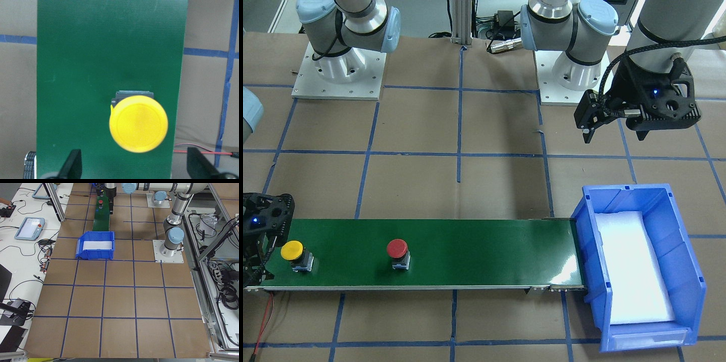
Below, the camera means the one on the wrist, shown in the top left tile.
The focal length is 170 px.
Q: In the eye-in-hand camera, how far vertically is the yellow cap at pixel <138, 123> from the gripper's approach line? No need to be exact.
A: 33 mm up
Q: teleop check: sideways distance from claw to the yellow cap at pixel <138, 123>? No need to be exact.
A: 3 mm to the right
